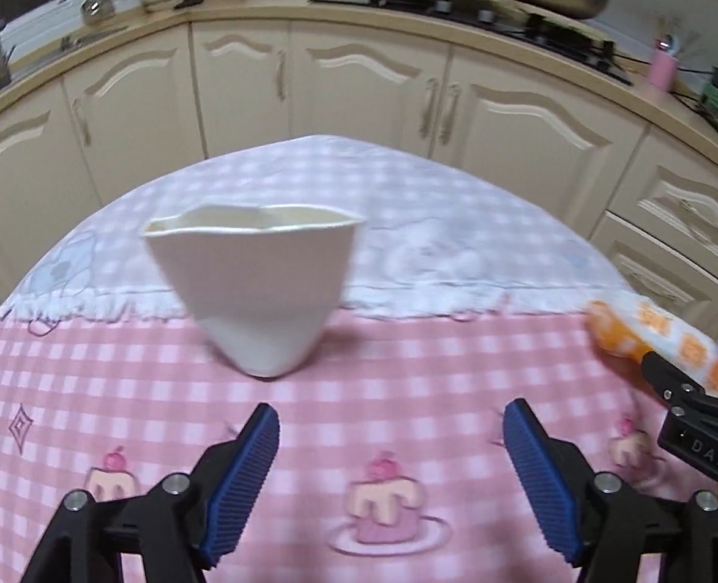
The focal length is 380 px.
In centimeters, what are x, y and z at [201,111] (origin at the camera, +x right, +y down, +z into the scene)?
(-53.7, -60.5, 108.7)

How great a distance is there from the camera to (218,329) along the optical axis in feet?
0.594

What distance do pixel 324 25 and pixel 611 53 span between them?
2.286 feet

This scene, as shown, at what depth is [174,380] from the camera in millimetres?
192

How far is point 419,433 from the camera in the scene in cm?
18.0

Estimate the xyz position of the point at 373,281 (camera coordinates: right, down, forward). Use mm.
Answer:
(9, -6, 243)

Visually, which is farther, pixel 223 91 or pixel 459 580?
pixel 223 91

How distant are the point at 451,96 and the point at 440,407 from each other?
694mm

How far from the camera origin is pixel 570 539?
0.182ft

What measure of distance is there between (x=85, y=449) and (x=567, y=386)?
28.7 cm

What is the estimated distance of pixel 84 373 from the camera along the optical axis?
7.38 inches

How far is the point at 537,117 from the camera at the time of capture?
2.019 ft

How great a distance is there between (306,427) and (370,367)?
4.9cm

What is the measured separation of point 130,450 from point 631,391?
12.07 inches

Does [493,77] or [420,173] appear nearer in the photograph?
[420,173]

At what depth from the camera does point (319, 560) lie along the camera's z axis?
0.137m

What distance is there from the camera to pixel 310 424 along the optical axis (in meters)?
0.181

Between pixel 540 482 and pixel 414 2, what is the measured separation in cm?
100.3

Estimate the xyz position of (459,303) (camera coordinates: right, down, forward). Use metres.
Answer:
(0.064, 0.008, 0.233)

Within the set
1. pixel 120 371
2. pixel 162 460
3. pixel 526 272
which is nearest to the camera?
pixel 162 460

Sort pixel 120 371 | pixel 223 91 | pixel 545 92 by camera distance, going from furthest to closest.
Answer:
pixel 223 91 → pixel 545 92 → pixel 120 371

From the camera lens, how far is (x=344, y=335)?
0.217 meters

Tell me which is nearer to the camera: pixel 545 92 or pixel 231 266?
pixel 231 266
